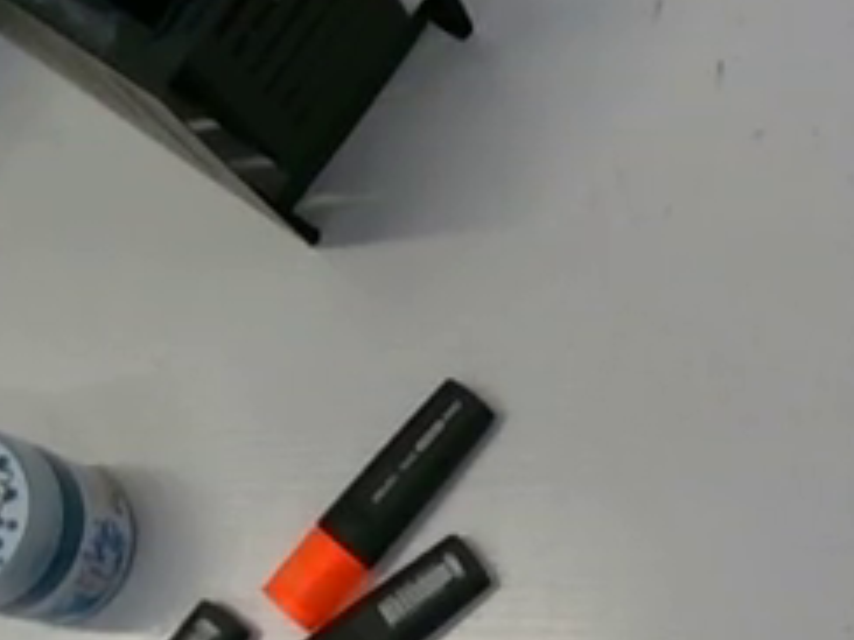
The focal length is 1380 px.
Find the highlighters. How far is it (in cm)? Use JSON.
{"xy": [376, 501], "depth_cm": 49.2}
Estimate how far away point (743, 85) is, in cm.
50.0
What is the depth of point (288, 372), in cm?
52.8
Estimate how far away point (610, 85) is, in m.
0.513
